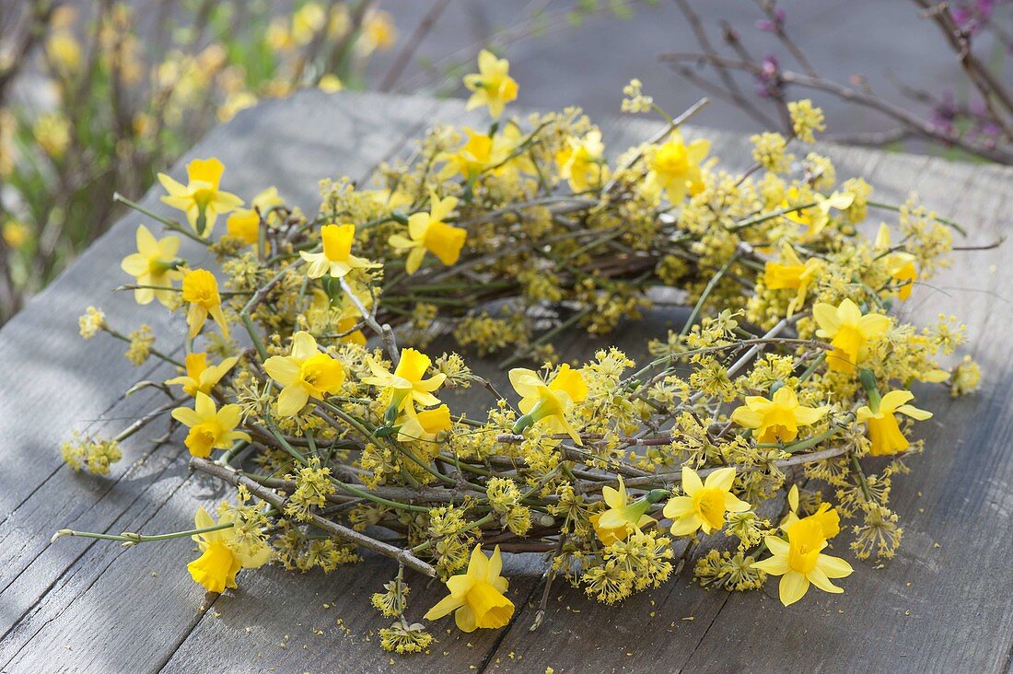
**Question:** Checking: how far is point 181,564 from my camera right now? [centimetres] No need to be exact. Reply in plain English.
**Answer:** From the lens, point 181,564 is about 104 cm away.

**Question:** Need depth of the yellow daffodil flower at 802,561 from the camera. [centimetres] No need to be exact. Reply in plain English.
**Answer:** The z-distance from the camera to the yellow daffodil flower at 802,561 is 96 cm.

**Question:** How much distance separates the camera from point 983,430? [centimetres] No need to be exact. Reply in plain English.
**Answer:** Point 983,430 appears at a camera distance of 114 cm.

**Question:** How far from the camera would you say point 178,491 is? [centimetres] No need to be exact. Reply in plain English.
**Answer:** The camera depth at point 178,491 is 110 cm.

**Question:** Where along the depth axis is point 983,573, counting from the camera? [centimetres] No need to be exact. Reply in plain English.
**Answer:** Point 983,573 sits 102 cm from the camera.

